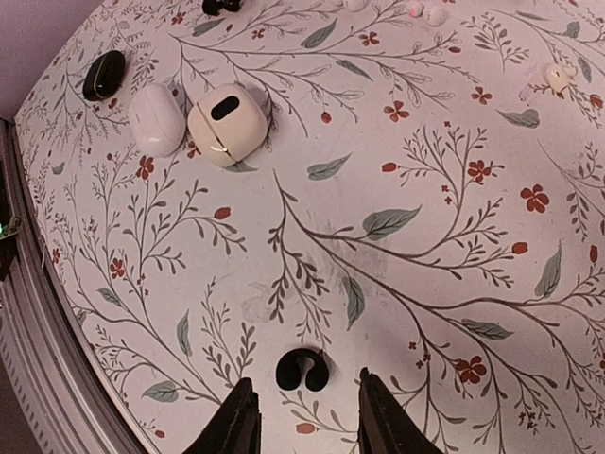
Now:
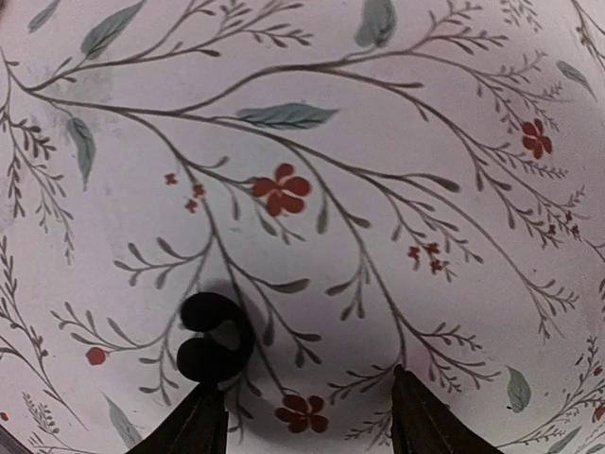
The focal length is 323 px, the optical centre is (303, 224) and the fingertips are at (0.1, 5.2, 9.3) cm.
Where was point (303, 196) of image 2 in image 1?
[481, 375]
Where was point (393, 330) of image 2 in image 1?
out of view
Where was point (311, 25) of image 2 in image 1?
[515, 274]
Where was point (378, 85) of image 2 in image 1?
[537, 322]
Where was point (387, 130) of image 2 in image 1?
[532, 349]
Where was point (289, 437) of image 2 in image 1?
out of view
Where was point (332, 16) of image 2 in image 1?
[527, 270]
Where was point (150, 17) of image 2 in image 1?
[422, 228]
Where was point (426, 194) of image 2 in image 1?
[539, 387]
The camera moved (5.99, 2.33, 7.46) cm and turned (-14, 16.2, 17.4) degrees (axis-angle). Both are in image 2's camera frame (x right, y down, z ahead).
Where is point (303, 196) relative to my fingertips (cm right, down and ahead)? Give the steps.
In image 1: (481, 375)
Lens distortion: too large to triangulate
Depth ≈ 9.1 cm
Right of the camera = (x - centre x) · depth / focal length = (303 - 303) · 9.1 / 323 = 0.0 cm
Down from the camera = (y - centre y) · depth / focal length = (196 - 224) · 9.1 / 323 = -0.8 cm
Offset = (right, down, depth) - fingertips = (0.0, -0.8, 9.1) - (0.1, 5.2, 9.3) = (-0.1, -6.0, -0.2) cm
Between the fingers? no
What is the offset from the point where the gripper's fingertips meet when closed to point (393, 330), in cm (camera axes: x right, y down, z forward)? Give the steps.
In image 1: out of view, so can't triangulate
Depth ≈ 9.3 cm
Right of the camera ≈ 2.8 cm
Down from the camera ≈ 3.2 cm
Offset = (right, down, depth) - fingertips = (2.8, 3.2, 9.3) - (0.1, 5.2, 9.3) = (2.7, -2.0, 0.0) cm
Between the fingers? maybe
